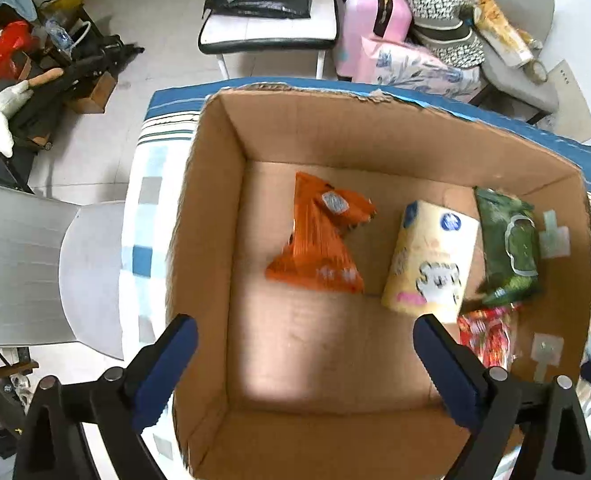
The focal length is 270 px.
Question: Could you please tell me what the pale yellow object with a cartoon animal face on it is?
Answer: It is a packet with a cartoon bear-like face printed on it.

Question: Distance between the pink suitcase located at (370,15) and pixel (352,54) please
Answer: 17.3 cm.

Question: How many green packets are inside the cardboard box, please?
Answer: Just one

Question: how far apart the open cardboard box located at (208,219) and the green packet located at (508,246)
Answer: 25.9 cm.

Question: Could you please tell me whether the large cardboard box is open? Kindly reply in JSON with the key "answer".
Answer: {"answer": "yes"}

